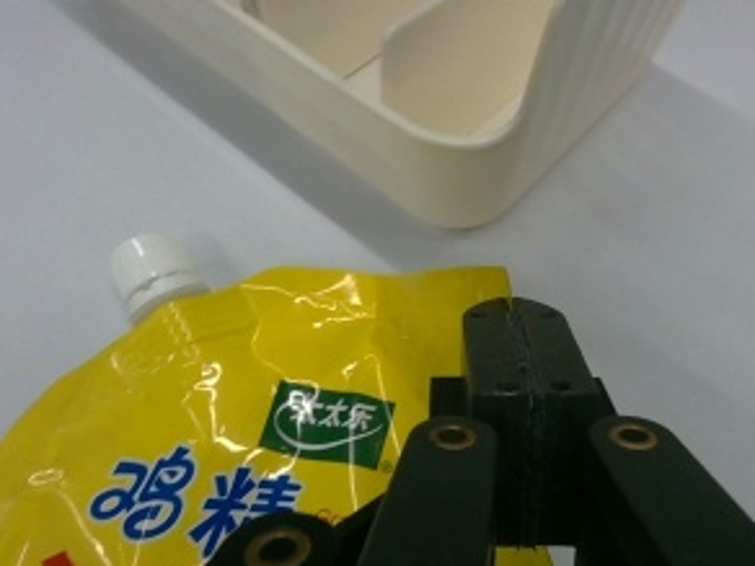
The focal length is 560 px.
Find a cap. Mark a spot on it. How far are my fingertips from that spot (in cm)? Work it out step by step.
Where the fingertips would meet: at (503, 342), depth ≈ 11.2 cm
Cap: at (153, 270), depth ≈ 14.5 cm
Forward = object depth − fingertip depth = 14.5 − 11.2 = 3.3 cm
Right of the fingertips ≈ -8.8 cm
Down from the fingertips ≈ -1.7 cm
Total distance = √(forward² + right² + down²) = √(3.3² + (-8.8)² + (-1.7)²) = 9.6 cm
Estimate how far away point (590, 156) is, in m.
0.204
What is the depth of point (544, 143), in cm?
16.9
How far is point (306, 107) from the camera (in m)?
0.156
